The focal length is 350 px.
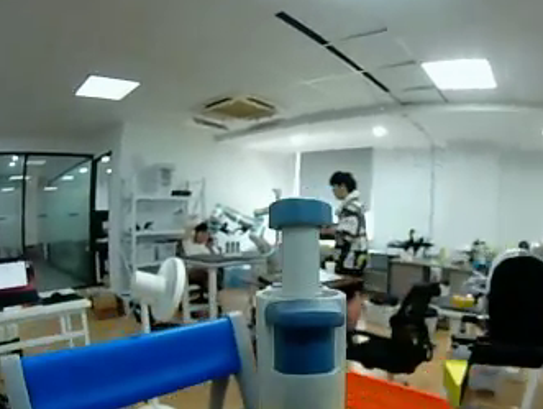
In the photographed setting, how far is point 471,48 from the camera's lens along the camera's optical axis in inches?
89.37

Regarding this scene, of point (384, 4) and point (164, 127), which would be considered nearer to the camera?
point (384, 4)

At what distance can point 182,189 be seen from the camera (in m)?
5.20

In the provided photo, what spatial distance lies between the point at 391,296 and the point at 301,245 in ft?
14.86

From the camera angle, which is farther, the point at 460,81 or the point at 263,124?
the point at 263,124

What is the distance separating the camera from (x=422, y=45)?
2424mm

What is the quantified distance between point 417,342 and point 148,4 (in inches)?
111.71

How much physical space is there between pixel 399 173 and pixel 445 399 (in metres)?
5.32

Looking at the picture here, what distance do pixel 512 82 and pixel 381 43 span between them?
1.38 m

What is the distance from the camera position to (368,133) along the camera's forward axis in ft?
16.25

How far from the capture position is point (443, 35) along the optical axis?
7.187 ft

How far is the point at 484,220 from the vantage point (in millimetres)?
4412

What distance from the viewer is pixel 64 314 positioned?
1445 mm

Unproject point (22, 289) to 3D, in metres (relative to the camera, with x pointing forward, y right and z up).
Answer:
(1.531, -1.394, -0.373)

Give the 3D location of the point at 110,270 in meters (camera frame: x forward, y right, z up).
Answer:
(4.566, -2.317, -0.833)

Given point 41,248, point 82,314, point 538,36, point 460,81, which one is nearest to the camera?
point 82,314

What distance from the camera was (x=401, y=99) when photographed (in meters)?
3.72

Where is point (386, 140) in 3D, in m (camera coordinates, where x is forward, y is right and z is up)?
(5.230, 1.759, 1.062)

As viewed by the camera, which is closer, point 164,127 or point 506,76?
point 506,76

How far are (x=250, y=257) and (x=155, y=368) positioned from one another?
3205mm

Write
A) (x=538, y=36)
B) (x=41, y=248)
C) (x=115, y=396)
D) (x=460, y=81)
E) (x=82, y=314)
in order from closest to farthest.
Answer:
(x=115, y=396), (x=82, y=314), (x=538, y=36), (x=460, y=81), (x=41, y=248)

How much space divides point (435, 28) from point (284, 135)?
3.29m

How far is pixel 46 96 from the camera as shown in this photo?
3.29 m
